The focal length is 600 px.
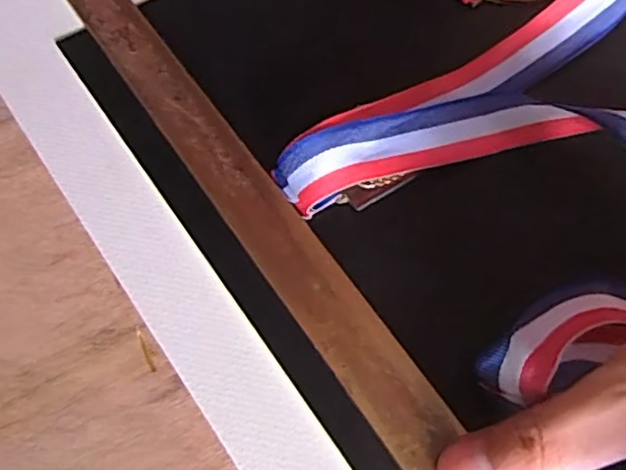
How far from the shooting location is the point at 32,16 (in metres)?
0.28

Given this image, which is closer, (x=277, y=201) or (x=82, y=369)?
(x=82, y=369)

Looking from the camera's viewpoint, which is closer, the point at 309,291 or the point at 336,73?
the point at 309,291

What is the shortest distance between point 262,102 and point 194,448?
184 millimetres

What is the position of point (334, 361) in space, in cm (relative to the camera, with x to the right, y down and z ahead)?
(0.7, 4.3, 20.4)

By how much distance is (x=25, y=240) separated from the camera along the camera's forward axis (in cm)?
22.4

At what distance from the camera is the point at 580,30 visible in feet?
0.93

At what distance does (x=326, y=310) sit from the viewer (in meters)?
0.21

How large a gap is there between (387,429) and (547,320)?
0.06 m

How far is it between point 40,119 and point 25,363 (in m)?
0.11

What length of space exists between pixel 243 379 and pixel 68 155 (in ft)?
0.39

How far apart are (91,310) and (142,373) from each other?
3.1 cm

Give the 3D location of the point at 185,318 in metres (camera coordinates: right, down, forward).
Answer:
(-0.047, 0.030, 0.213)

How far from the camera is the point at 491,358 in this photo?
192 millimetres

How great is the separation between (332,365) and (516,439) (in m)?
0.06

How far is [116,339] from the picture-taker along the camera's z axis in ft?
0.69

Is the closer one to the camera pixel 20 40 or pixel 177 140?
pixel 177 140

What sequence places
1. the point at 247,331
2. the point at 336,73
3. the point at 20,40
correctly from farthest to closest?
1. the point at 336,73
2. the point at 20,40
3. the point at 247,331

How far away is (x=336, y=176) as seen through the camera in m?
0.23

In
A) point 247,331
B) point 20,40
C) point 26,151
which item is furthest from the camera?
point 20,40

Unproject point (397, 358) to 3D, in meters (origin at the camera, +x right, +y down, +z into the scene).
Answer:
(0.028, 0.042, 0.206)

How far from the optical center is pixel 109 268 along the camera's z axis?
222mm

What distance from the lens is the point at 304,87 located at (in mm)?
324
